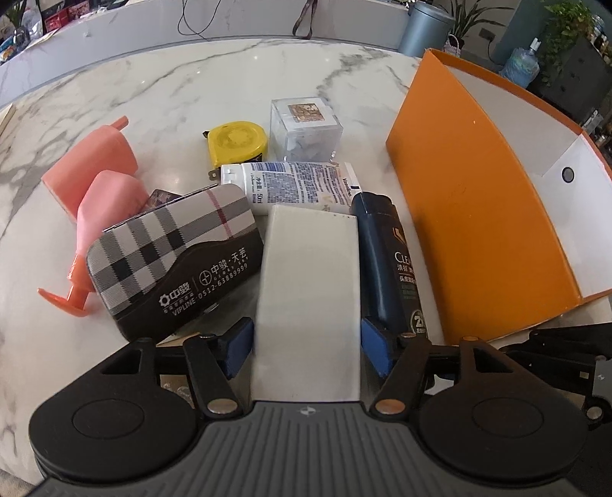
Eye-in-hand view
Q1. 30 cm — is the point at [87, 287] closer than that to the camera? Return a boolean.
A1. True

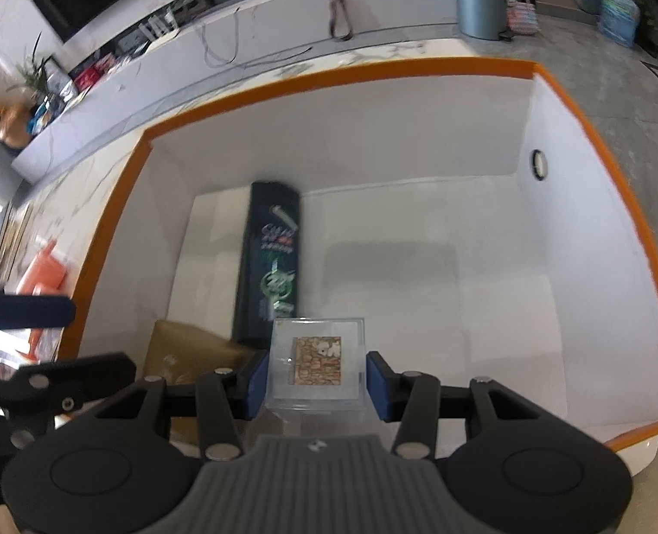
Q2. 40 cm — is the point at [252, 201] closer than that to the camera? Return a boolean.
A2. True

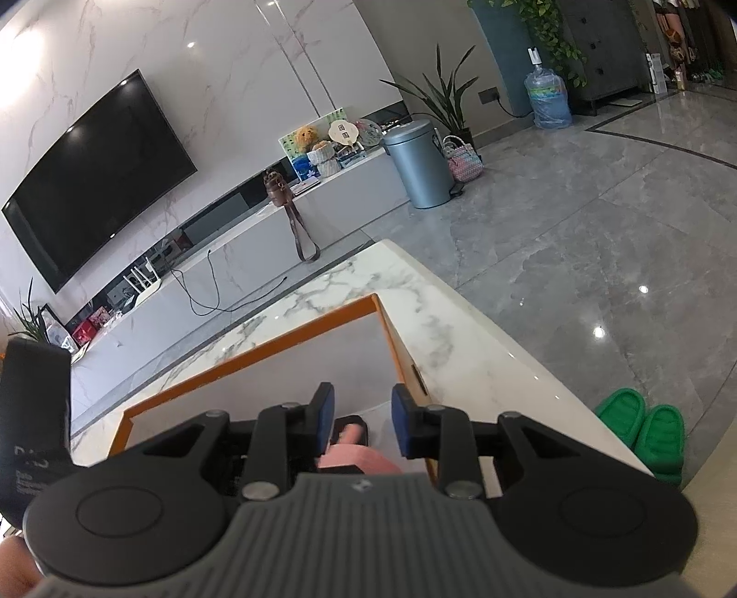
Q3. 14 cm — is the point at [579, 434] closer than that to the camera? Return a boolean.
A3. False

